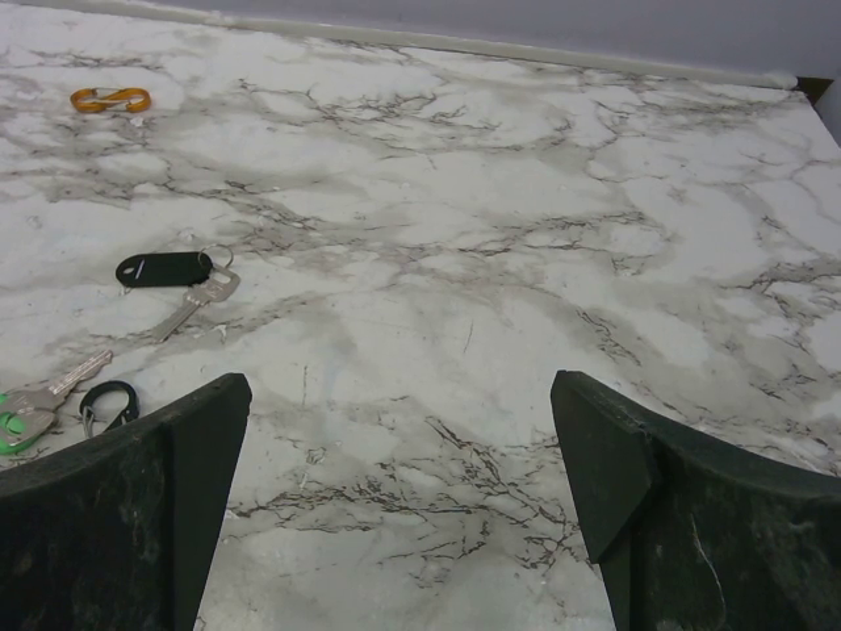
Input: If the photo were a map with north at the top, would the black clip at pixel (97, 391) be south of the black-tagged key at pixel (164, 268)?
Output: yes
Input: Suppose the left side of the image were blacked out. Would the black clip at pixel (97, 391) be hidden?
Output: yes
